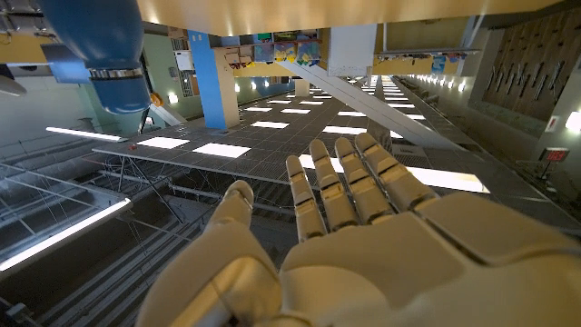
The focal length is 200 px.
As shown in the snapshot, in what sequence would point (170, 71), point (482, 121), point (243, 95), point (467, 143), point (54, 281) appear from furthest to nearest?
point (243, 95) > point (170, 71) > point (482, 121) > point (467, 143) > point (54, 281)

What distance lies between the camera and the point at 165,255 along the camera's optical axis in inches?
147.22

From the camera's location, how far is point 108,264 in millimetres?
3587

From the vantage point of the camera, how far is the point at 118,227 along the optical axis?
3.791 m

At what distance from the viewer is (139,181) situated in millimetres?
4420

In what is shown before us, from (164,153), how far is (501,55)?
28.957 ft

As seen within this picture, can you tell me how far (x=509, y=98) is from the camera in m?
4.942

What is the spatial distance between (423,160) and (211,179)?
464.5 cm

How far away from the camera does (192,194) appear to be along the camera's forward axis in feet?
15.792

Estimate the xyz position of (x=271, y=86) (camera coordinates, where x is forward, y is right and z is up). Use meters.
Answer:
(8.246, -0.817, 3.276)

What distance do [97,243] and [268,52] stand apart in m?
4.810

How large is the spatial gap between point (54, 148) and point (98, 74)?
6.797 meters

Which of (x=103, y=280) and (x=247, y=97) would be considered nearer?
(x=103, y=280)

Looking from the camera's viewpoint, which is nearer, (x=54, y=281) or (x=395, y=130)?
(x=54, y=281)

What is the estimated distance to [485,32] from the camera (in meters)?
5.384

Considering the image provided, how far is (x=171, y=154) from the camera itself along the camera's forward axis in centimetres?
441.5

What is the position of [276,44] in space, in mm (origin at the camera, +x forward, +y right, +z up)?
(4313, -330, 2535)
